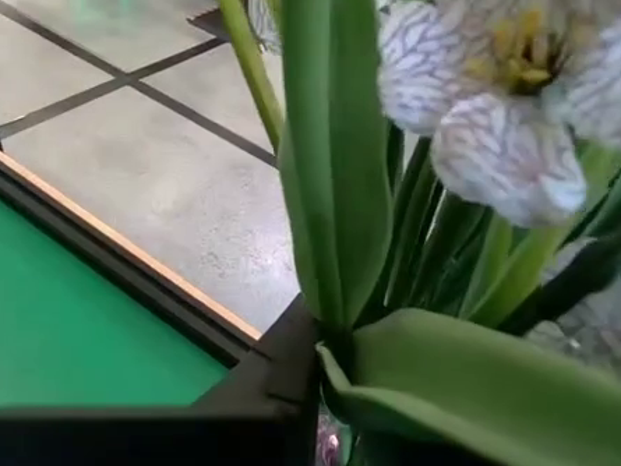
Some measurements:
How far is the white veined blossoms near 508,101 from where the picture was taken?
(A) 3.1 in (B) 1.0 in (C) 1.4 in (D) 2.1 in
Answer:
A
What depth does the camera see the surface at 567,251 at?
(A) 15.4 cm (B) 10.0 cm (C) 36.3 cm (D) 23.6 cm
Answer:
B
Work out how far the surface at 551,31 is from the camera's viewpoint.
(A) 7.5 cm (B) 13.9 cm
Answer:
A
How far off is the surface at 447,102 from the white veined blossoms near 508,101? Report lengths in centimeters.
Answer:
1.0 cm
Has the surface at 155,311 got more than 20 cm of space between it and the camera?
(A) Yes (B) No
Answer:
A
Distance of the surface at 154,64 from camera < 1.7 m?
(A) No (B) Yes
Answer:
A
